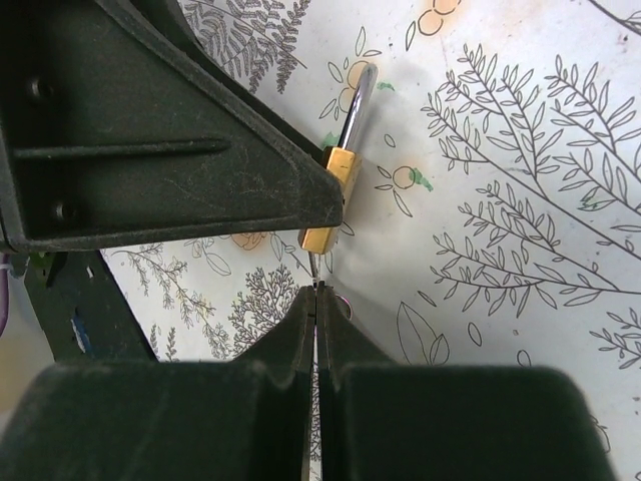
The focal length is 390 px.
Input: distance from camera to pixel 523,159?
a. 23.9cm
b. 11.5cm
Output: b. 11.5cm
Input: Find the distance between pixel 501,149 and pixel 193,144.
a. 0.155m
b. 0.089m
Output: b. 0.089m
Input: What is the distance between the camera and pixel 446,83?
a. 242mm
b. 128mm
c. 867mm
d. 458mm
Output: b. 128mm
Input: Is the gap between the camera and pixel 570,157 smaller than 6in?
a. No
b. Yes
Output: b. Yes
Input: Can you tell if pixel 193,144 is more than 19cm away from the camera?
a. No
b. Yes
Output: a. No
